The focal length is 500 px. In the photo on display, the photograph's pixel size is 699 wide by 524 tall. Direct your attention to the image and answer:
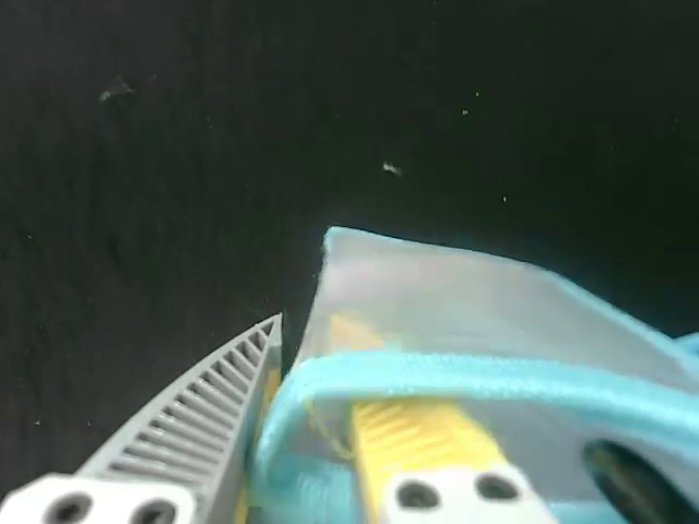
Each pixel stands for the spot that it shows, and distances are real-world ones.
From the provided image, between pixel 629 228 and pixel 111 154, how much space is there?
1.102 feet

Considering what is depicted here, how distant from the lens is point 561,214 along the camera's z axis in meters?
0.32

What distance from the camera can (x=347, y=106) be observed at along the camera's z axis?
1.074 ft

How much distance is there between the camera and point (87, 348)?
31.3cm

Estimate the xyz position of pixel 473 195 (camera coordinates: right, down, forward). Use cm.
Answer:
(8.7, -3.9, 32.0)

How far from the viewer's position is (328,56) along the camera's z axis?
331mm

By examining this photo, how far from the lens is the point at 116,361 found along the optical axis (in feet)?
1.02

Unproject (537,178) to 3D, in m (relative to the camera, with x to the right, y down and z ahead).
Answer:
(0.128, -0.050, 0.320)

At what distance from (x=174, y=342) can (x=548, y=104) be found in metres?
0.28

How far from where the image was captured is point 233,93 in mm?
329

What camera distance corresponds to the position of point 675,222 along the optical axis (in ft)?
1.04

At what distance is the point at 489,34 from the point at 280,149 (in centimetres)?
15.8

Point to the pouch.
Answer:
(459, 307)

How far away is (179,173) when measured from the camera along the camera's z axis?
0.32 meters

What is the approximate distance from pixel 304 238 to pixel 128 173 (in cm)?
12.2
